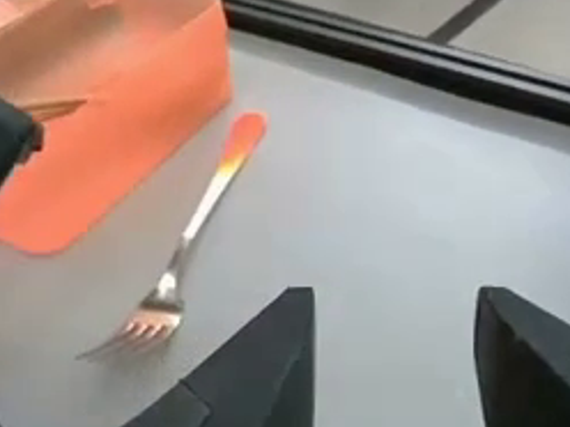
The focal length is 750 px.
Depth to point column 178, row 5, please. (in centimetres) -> Roughly 47.9 centimetres.
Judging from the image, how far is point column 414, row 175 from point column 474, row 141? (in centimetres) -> Just about 4.2 centimetres.
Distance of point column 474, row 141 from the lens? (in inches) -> Maybe 16.0 inches.
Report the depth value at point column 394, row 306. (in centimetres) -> About 33.5 centimetres from the camera.
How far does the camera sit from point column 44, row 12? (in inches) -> Looks like 20.2 inches.
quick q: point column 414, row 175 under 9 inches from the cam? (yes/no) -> No
